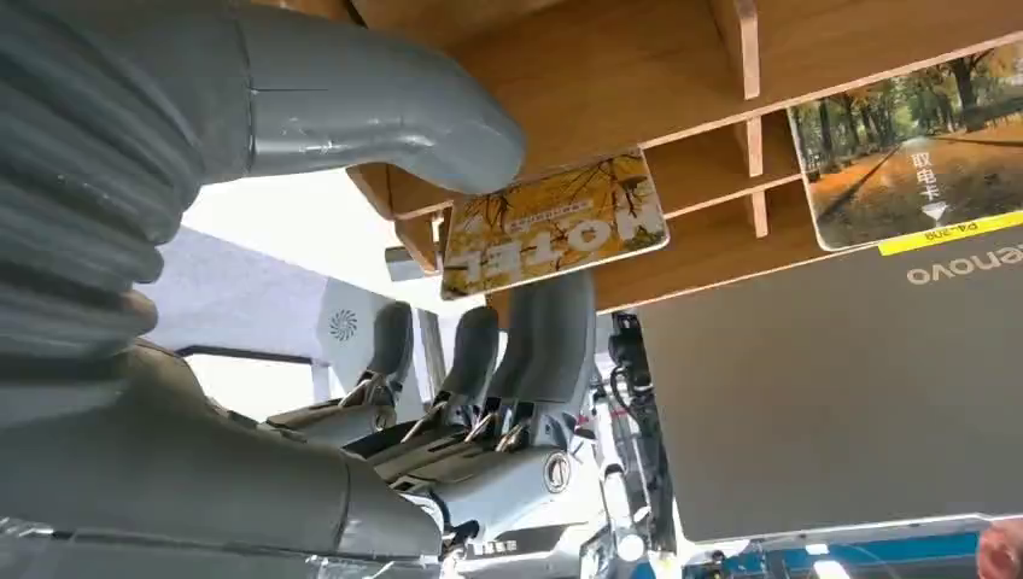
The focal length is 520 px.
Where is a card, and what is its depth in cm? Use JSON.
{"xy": [577, 220], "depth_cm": 12.8}
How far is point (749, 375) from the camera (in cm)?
31.2
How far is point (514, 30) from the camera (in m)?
0.16
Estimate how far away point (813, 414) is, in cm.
28.8
